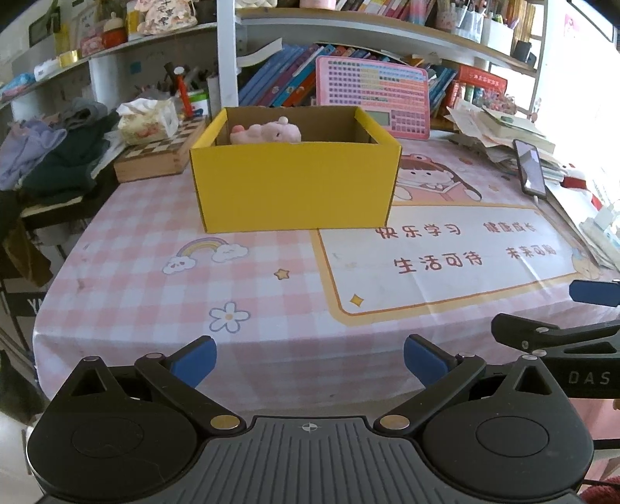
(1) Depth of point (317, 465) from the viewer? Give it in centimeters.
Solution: 4.7 cm
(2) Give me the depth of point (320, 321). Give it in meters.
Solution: 0.268 m
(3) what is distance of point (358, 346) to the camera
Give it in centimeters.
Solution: 26.4 cm
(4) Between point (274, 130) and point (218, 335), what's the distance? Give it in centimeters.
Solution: 27.8 cm
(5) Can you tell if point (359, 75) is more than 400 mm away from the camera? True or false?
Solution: True
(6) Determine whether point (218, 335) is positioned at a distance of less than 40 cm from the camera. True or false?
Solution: True
